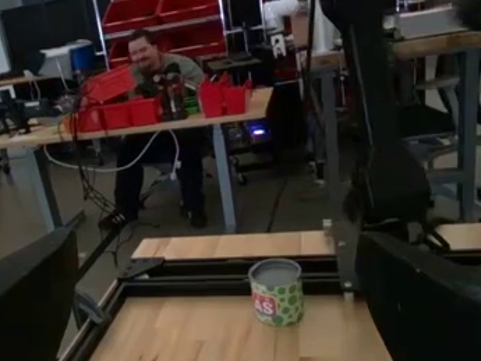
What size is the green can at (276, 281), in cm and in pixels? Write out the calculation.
Actual size ≈ 8.3 cm
Edge pixels: (276, 258), (276, 325)
Size in pixels = 325 - 258 = 67 px
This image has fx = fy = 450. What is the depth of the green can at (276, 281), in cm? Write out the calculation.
Depth = focal length · actual size / size in pixels = 450 · 8.3 / 67 = 55.7 cm
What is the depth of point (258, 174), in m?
3.453
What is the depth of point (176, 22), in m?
3.629
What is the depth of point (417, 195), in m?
0.517
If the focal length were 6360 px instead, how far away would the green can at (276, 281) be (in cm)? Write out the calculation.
Depth = focal length · actual size / size in pixels = 6360 · 8.3 / 67 = 787.9 cm
